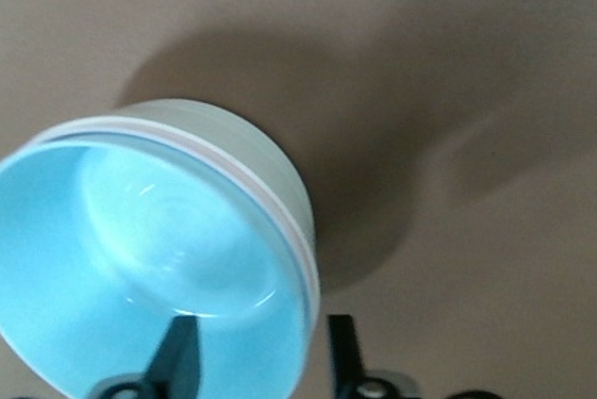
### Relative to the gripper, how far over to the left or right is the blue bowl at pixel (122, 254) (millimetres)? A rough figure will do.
Left by 54 millimetres

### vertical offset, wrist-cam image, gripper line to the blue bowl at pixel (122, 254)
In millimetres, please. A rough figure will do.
Up by 13 millimetres

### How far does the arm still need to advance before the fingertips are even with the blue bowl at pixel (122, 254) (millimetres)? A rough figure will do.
46 millimetres

